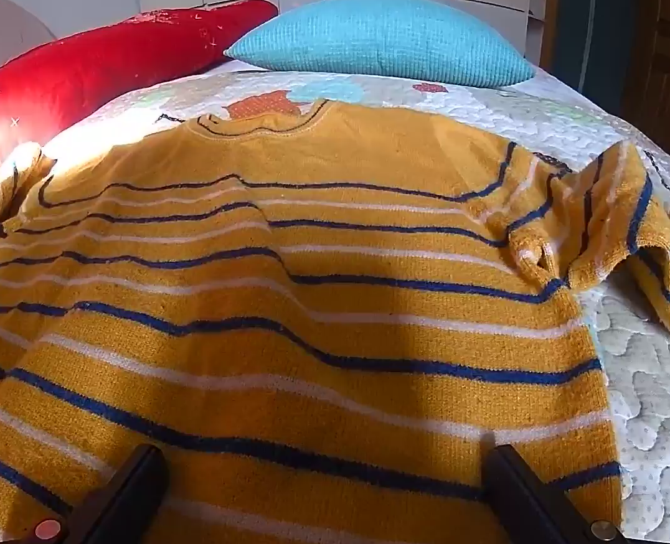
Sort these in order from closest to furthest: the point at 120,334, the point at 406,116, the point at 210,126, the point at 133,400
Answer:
1. the point at 133,400
2. the point at 120,334
3. the point at 406,116
4. the point at 210,126

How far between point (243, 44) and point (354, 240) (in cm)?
47.3

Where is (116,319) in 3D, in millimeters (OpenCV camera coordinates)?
(-90, 17, 138)

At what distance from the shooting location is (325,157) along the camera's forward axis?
25.8 centimetres

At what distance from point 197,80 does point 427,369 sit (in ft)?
1.979

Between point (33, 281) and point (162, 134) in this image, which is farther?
point (162, 134)

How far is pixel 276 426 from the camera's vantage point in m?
0.101

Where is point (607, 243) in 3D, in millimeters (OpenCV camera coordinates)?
(121, -18, 139)

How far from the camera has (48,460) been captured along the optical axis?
0.088 m

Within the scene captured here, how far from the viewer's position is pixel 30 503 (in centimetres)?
7.2

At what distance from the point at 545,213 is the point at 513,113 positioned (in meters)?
0.243

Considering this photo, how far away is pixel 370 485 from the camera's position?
91 mm

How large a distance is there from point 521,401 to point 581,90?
3466 mm

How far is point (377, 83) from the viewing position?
44.3 centimetres

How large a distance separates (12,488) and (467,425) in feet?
0.491

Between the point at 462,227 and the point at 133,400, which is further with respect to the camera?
the point at 462,227

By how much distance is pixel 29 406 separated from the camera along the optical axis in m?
0.103

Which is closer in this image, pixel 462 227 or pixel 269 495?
pixel 269 495

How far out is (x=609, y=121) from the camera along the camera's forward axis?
0.467 metres

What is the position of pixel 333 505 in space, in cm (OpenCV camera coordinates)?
(0.0, 6.0, 8.6)

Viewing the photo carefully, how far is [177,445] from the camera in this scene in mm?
102

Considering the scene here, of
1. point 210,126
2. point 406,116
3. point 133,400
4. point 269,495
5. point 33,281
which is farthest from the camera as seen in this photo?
point 210,126
